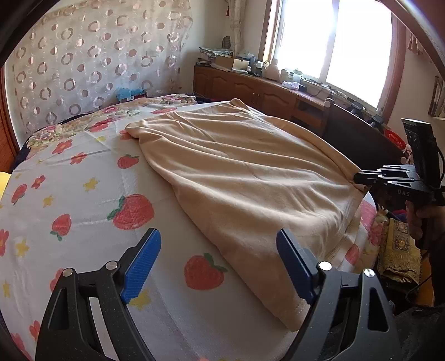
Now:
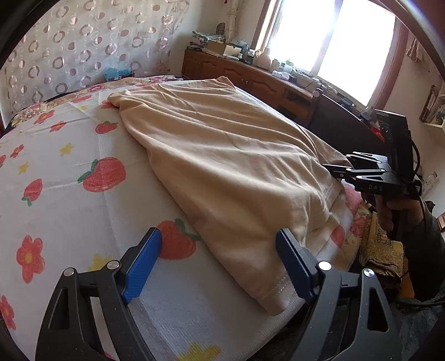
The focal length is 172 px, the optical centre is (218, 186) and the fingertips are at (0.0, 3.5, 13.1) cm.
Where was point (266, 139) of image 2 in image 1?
[285, 166]
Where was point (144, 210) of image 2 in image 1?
[175, 247]
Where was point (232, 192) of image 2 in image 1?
[258, 225]
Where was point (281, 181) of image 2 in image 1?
[301, 212]
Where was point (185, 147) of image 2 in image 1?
[209, 181]
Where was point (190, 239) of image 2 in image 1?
[218, 271]
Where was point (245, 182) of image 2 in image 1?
[269, 214]
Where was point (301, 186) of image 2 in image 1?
[319, 215]
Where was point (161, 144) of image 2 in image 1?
[186, 180]
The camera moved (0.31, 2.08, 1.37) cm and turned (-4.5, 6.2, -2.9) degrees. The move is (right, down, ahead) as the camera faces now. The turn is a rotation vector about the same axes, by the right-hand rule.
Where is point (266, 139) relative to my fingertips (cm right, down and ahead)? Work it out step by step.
In image 1: (285, 166)
Lens distortion: too large to triangulate
Depth by eye ≈ 20.3 cm
Right of the camera ≈ 6.0 cm
Down from the camera ≈ -5.9 cm
From the fingertips = (right, down, depth) - fingertips = (6.0, -5.9, 20.3) - (0.0, 3.5, 13.1) = (6.0, -9.4, 7.2) cm
Between the fingers? no
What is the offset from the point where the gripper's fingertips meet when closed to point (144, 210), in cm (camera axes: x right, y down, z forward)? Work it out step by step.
In image 1: (175, 247)
Lens distortion: too large to triangulate
Depth by eye ≈ 12.7 cm
Right of the camera ≈ -5.9 cm
Down from the camera ≈ 1.9 cm
From the fingertips = (right, down, depth) - fingertips = (-5.9, 1.9, 12.7) - (0.0, 3.5, 13.1) = (-5.9, -1.6, -0.4) cm
Between the fingers? no
